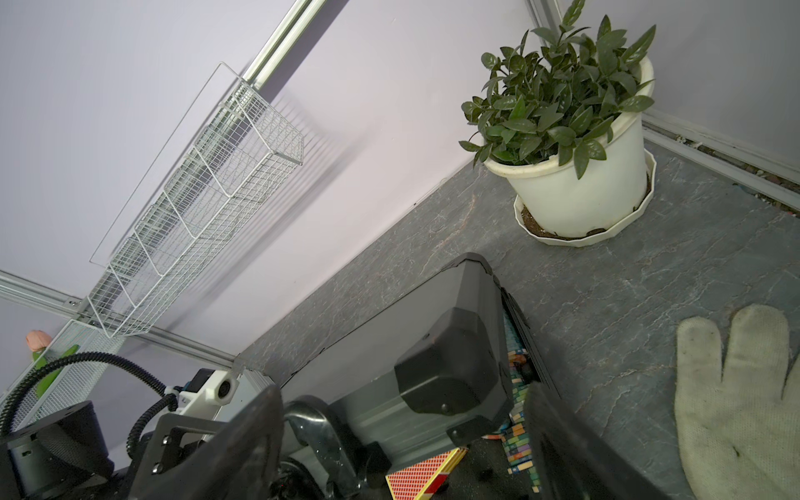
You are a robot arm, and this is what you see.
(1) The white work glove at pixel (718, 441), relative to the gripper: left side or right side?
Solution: Right
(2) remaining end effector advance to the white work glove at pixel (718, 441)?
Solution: Around 6.1 cm
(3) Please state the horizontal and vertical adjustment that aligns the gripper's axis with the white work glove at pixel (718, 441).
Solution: Right: 22.8 cm / down: 12.3 cm
